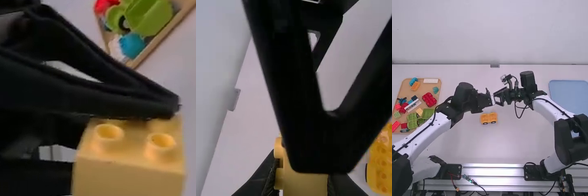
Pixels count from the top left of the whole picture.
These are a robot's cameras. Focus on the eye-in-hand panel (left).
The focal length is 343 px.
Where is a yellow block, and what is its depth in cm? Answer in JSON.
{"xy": [129, 180], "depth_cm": 9.8}
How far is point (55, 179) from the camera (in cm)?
11.6
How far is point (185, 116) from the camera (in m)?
0.388
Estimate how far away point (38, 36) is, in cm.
14.2
